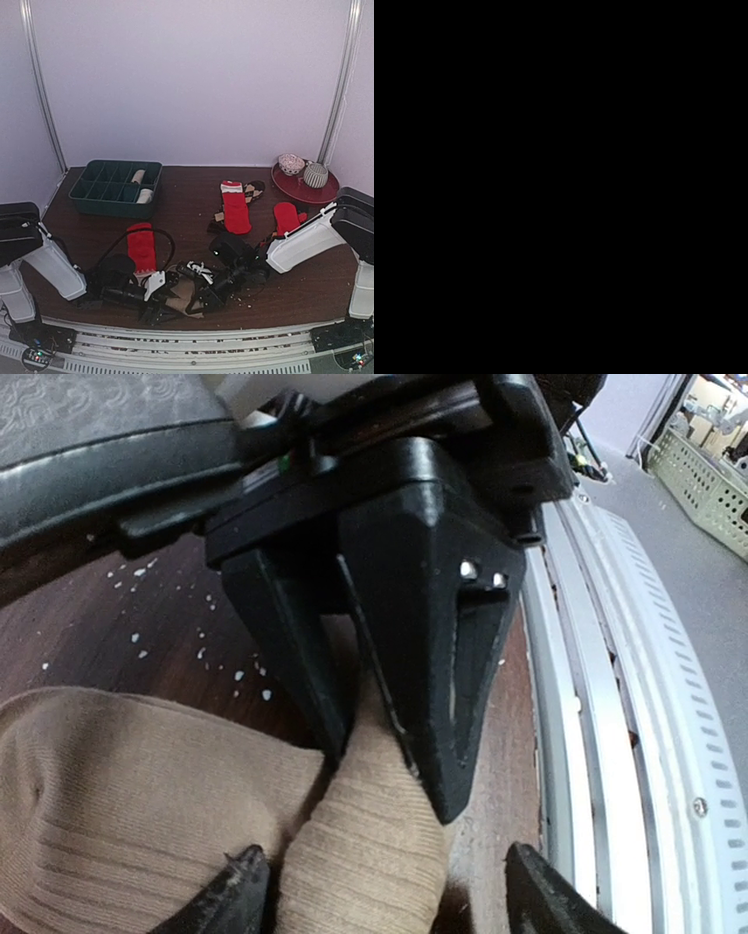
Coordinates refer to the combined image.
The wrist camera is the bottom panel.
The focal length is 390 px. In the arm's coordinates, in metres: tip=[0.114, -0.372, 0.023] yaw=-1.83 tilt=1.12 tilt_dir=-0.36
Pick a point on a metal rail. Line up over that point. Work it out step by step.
Metal rail: pixel (596, 724)
Spot straight below the gripper: (387, 865)
Gap right in the picture ≈ 0.099 m
Gap up in the picture ≈ 0.061 m
Picture right, in the arm's axes = (cos(yaw), sin(yaw)) = (cos(-1.83), sin(-1.83)) = (-0.256, -0.967)
Picture up, in the arm's axes = (-sin(yaw), cos(yaw)) = (0.967, -0.256)
Move = gap right × picture right + gap up × picture up = 0.099 × (-0.256, -0.967) + 0.061 × (0.967, -0.256) = (0.034, -0.111) m
Goal = tip + move = (0.114, -0.372) + (0.034, -0.111) = (0.148, -0.483) m
Length of the move = √(0.034² + (-0.111)²) = 0.116 m
Lined up before the move (within 0.02 m)? 0.116 ≥ 0.02, so no
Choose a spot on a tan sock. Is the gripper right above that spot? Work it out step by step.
Tan sock: pixel (140, 782)
Spot straight below the gripper: (387, 865)
Gap right in the picture ≈ -0.072 m
Gap up in the picture ≈ 0.015 m
Picture right, in the arm's axes = (cos(yaw), sin(yaw)) = (cos(-1.83), sin(-1.83)) = (-0.256, -0.967)
Picture up, in the arm's axes = (-sin(yaw), cos(yaw)) = (0.967, -0.256)
Move = gap right × picture right + gap up × picture up = -0.072 × (-0.256, -0.967) + 0.015 × (0.967, -0.256) = (0.033, 0.066) m
Goal = tip + move = (0.114, -0.372) + (0.033, 0.066) = (0.147, -0.306) m
Length of the move = √(0.033² + 0.066²) = 0.074 m
Lined up (within 0.02 m)? 0.074 ≥ 0.02, so no
